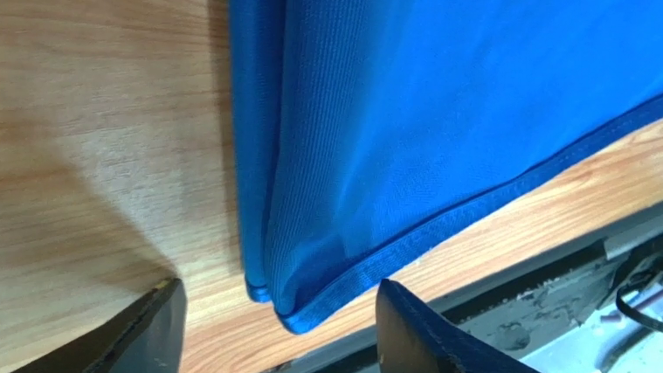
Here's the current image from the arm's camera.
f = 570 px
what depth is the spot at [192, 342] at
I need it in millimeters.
It's roughly 171 millimeters from the lens.

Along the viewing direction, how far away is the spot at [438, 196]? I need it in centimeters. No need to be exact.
18 centimeters.

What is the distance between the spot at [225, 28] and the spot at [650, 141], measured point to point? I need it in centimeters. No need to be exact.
Around 25 centimeters.

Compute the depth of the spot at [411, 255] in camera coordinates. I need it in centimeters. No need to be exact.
19 centimeters or so.

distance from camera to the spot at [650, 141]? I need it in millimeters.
That's 283 millimeters.

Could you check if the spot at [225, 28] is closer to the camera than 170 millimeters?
Yep.

